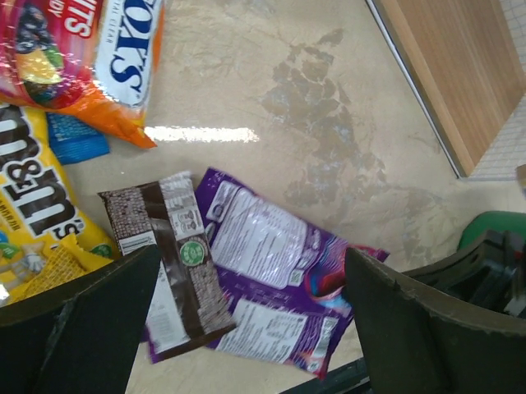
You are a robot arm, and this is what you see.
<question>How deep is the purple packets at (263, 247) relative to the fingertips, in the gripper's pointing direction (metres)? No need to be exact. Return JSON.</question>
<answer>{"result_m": 0.05}</answer>
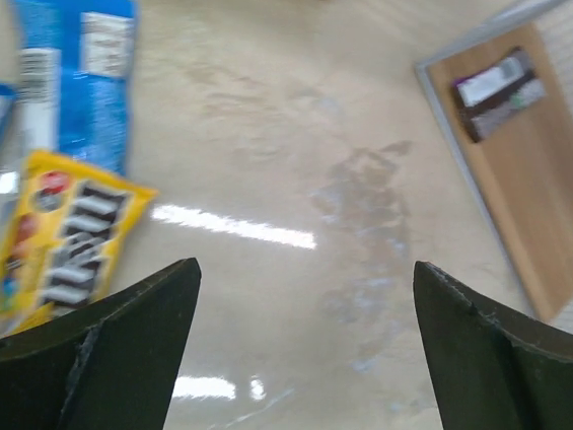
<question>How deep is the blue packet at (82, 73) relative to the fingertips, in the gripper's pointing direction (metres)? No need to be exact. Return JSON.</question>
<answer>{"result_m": 0.13}</answer>
